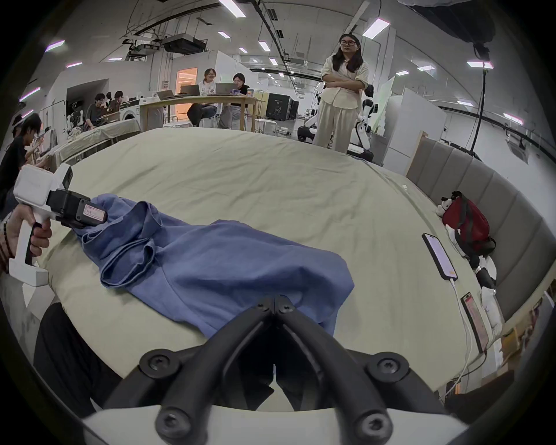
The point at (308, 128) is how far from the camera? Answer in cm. 318.5 centimetres.
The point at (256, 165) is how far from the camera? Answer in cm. 48.6 centimetres.
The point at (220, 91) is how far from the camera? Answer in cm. 161.8 centimetres.
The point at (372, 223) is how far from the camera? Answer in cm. 34.8 centimetres.
